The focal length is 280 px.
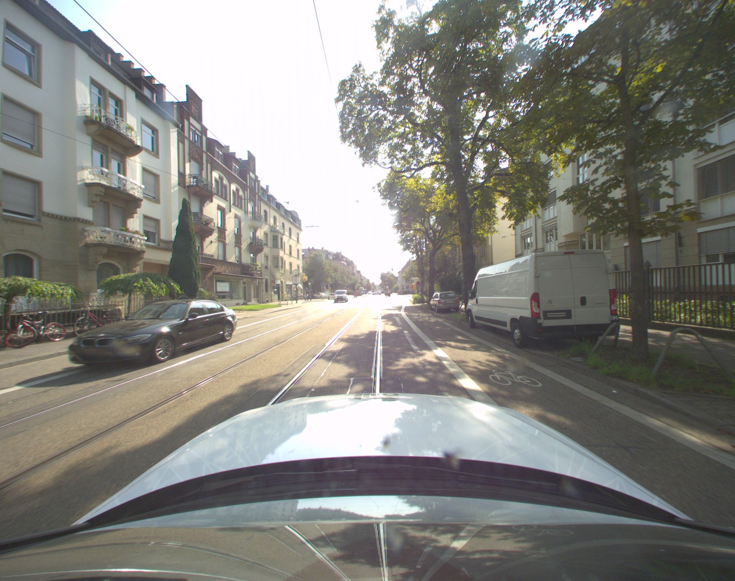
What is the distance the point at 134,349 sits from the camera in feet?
20.6

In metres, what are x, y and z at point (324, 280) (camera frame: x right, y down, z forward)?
(-13.64, -2.42, 78.06)

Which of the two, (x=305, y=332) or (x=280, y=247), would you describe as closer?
(x=305, y=332)

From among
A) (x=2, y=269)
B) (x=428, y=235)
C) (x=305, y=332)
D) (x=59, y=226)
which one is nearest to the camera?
(x=305, y=332)

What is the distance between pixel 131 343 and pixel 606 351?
10.5 m

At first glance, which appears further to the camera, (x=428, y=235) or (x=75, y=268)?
(x=428, y=235)

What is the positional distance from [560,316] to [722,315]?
5016mm

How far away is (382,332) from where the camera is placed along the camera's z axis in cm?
1033

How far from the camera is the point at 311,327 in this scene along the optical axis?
1247cm

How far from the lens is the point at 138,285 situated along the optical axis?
13.7 m

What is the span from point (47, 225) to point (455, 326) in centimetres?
2125

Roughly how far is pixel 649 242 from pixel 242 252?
121 feet

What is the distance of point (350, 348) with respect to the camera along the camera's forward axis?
292 inches

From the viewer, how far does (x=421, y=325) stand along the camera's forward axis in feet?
39.9

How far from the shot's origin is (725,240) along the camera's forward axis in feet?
38.7

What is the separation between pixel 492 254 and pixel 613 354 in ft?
112

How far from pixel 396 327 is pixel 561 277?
637 cm

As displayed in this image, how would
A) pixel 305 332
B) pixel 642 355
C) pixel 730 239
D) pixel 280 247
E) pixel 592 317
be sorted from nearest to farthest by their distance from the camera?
pixel 642 355 < pixel 592 317 < pixel 305 332 < pixel 730 239 < pixel 280 247

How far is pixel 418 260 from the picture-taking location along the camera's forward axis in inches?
1382

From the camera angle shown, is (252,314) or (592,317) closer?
(592,317)

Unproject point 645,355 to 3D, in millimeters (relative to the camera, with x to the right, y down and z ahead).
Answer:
(5055, 1218, 5089)

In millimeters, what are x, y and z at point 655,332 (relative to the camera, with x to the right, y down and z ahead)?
(8462, 1277, 8240)

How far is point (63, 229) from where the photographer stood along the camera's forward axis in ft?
49.3
